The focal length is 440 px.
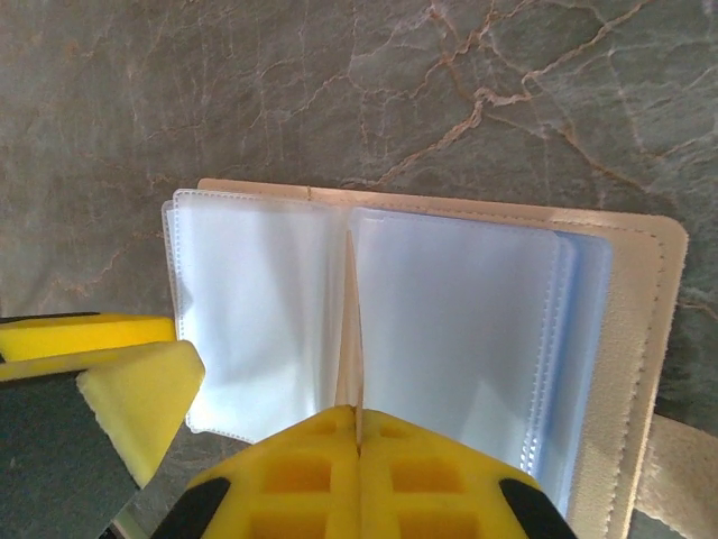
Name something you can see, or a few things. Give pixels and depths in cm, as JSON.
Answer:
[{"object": "open card holder", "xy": [642, 338], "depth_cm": 9.2}, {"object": "thin plastic leaf", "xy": [387, 323], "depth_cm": 12.6}, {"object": "grey worktop", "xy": [338, 91], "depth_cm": 13.9}]

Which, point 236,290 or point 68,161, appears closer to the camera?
point 236,290

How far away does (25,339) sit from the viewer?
0.16m

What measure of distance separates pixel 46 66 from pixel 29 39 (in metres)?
0.04

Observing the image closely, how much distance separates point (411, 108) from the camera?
0.12 m

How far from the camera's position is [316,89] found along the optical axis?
14.5cm

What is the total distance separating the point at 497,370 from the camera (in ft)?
0.36

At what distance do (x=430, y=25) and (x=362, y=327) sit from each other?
0.09 m

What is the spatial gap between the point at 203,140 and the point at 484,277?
13.7 cm

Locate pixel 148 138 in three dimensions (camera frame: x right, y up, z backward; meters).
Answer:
(-0.106, 0.063, -0.215)

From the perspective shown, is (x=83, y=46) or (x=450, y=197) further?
(x=83, y=46)

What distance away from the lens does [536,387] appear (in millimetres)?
106

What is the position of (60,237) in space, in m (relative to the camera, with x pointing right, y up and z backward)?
(-0.210, 0.020, -0.301)

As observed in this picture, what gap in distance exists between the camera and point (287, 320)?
147mm

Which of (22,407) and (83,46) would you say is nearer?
(22,407)

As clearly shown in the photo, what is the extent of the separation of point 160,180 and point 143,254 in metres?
0.04

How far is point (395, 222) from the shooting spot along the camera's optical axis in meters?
0.12

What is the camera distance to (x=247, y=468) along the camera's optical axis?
2.63 inches
